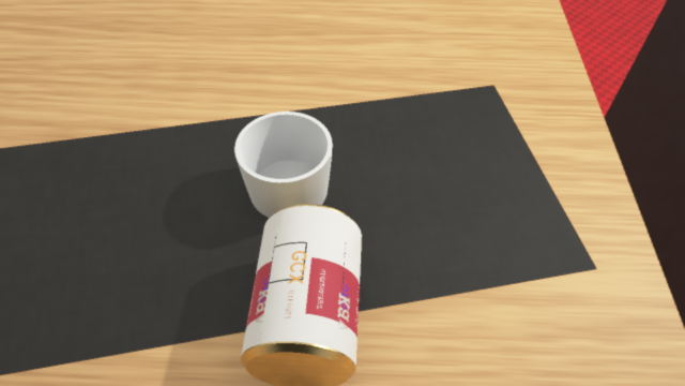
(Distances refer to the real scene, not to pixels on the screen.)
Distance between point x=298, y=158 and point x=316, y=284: 18.1 centimeters
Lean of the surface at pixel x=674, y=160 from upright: 0 degrees
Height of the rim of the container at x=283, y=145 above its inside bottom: 5.4 centimeters
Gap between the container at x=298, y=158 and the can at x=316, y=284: 2.8 centimeters
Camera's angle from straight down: 38 degrees
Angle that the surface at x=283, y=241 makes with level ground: 27 degrees
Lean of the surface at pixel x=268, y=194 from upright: 5 degrees
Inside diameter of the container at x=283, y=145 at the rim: 7.2 centimeters
